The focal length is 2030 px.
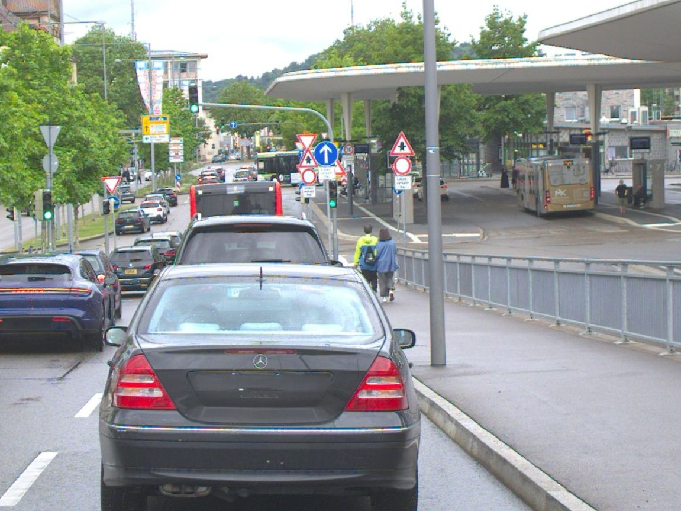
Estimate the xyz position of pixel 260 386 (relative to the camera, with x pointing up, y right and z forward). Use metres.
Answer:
(-0.63, -0.39, 9.83)

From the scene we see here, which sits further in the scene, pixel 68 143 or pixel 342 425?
pixel 68 143

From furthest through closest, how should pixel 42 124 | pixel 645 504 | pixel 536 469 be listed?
pixel 42 124 > pixel 536 469 > pixel 645 504

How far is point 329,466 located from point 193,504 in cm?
76

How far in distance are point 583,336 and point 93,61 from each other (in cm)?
4164

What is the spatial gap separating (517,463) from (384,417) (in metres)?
3.01

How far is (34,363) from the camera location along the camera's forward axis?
26055mm

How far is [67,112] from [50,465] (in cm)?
5240

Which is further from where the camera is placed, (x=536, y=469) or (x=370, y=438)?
(x=536, y=469)

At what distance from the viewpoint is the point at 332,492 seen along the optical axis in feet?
32.3

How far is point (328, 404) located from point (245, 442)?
17.4 inches

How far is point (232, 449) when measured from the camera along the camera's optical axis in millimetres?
9775

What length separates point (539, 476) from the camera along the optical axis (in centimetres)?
1195

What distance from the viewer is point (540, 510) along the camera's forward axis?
11708 mm

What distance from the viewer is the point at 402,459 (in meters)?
9.97

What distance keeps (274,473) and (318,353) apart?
0.61 metres

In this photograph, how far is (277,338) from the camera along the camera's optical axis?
32.8ft

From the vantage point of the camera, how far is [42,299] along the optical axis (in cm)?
2753

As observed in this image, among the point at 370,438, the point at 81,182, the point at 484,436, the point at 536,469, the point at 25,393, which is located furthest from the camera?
the point at 81,182

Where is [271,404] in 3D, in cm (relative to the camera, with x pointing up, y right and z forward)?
(-72, -33, 987)

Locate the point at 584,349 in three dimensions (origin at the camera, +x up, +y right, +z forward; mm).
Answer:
(-1096, 2872, 23960)

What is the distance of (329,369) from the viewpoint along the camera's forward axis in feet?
32.4
